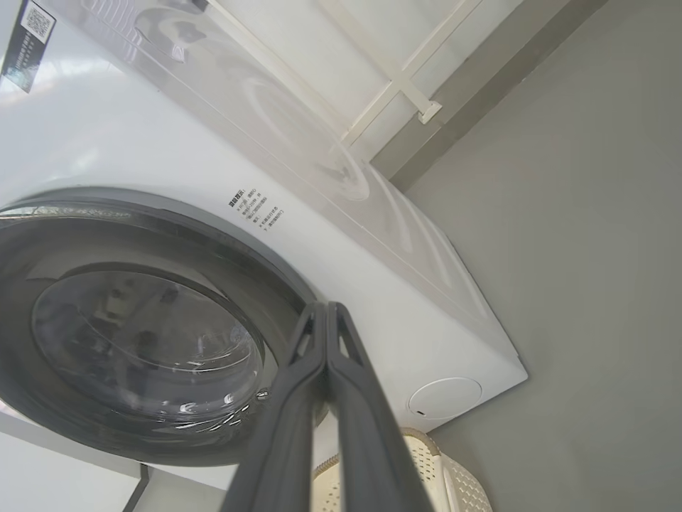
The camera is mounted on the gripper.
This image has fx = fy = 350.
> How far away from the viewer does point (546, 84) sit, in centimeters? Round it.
87cm.
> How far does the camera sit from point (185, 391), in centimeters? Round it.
52cm.
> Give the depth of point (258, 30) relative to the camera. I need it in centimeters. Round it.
92cm.
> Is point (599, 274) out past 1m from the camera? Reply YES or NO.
NO.
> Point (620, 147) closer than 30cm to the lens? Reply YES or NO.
NO.
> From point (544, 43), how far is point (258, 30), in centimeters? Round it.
76cm.
